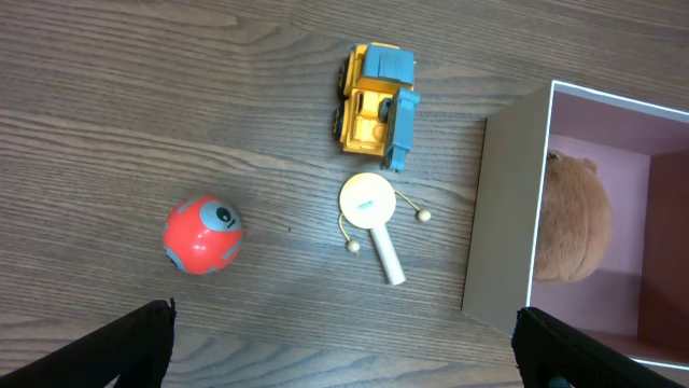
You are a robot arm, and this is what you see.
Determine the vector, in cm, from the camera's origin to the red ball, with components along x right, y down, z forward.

(-10.3, 2.5, 24.6)

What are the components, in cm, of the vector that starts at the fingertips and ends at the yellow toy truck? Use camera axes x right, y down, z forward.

(2.2, -9.5, 17.6)

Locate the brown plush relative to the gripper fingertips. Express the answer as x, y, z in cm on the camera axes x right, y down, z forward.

(17.1, -1.0, 16.4)

